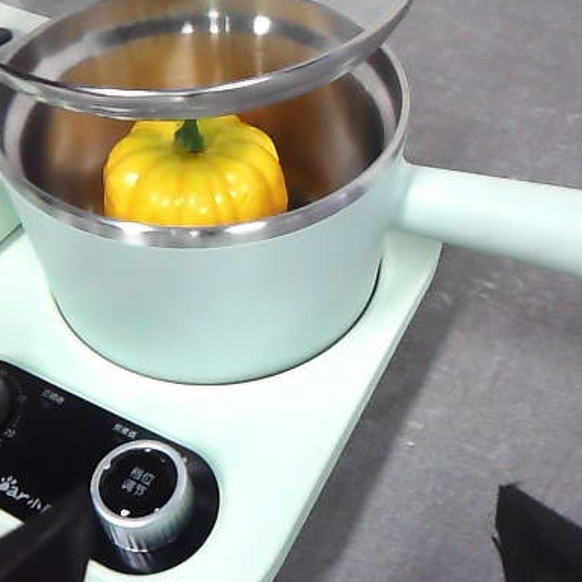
The side of the gripper that the pumpkin at (195, 171) is on is the left.
Ignoring sideways offset, the pumpkin at (195, 171) is ahead of the fingertips along the gripper's axis by 18.8 cm.
